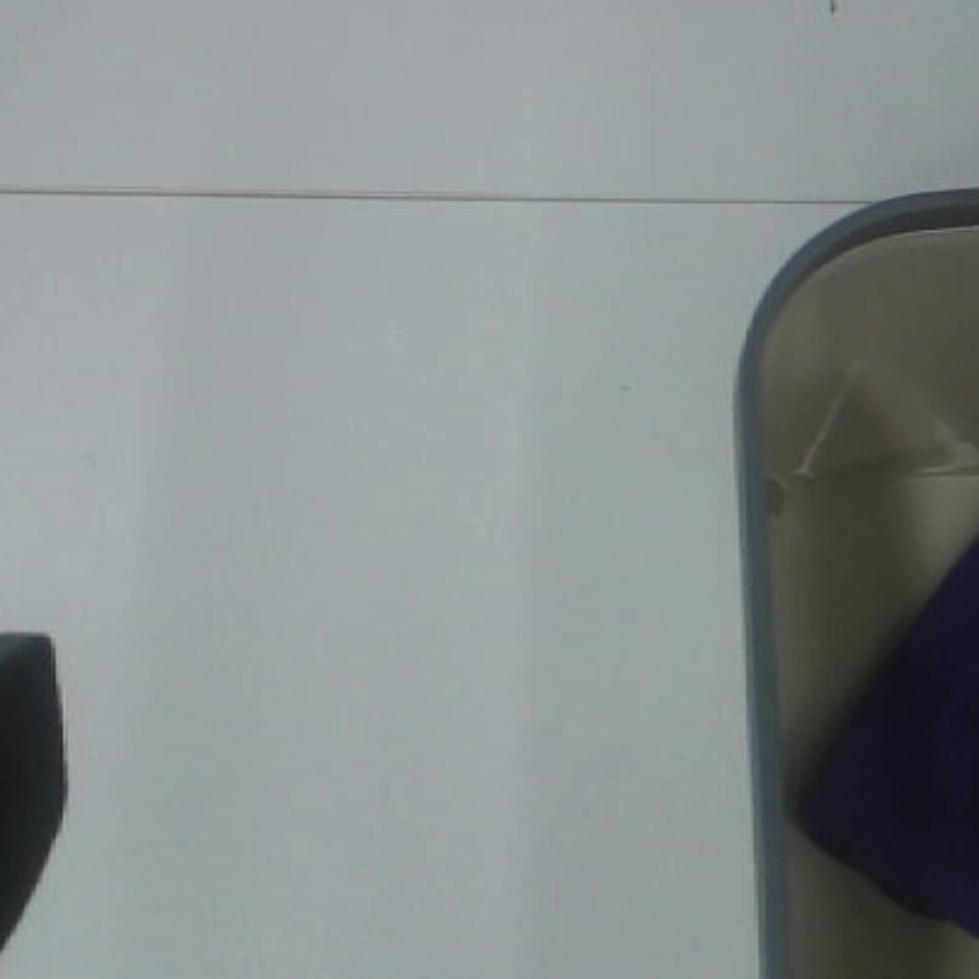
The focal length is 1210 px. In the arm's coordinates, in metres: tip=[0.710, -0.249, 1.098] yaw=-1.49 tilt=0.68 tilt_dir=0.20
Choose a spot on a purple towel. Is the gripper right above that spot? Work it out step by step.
Purple towel: pixel (929, 718)
Spot straight below the gripper: (588, 780)
Gap right in the image ≈ 0.120 m
Gap up in the image ≈ 0.020 m
Image right, in the arm's axes = (cos(yaw), sin(yaw)) = (cos(-1.49), sin(-1.49)) = (0.081, -0.997)
Image up, in the arm's axes = (-sin(yaw), cos(yaw)) = (0.997, 0.081)
Move = gap right × image right + gap up × image up = 0.120 × (0.081, -0.997) + 0.020 × (0.997, 0.081) = (0.030, -0.118) m
Target = tip + move = (0.710, -0.249) + (0.030, -0.118) = (0.740, -0.367) m
Length of the move = √(0.030² + (-0.118)²) = 0.122 m
Lined up (within 0.02 m)? 0.122 ≥ 0.02, so no
